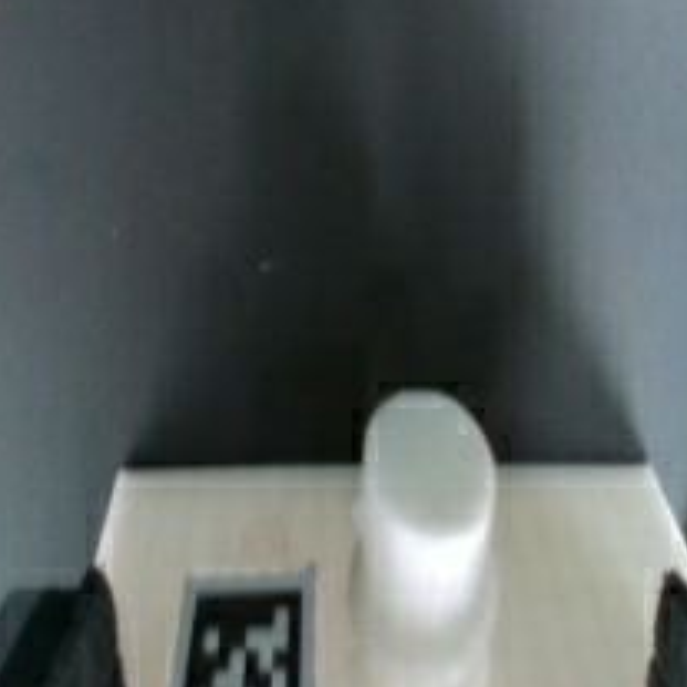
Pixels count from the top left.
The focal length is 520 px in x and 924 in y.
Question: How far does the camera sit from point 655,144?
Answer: I'd say 98mm.

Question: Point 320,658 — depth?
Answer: Somewhere near 95mm.

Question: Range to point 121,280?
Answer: It's roughly 103mm from the lens.

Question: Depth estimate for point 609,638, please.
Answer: About 100mm from the camera.

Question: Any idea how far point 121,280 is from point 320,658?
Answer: Around 56mm.

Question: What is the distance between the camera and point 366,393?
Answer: It's about 113mm away.

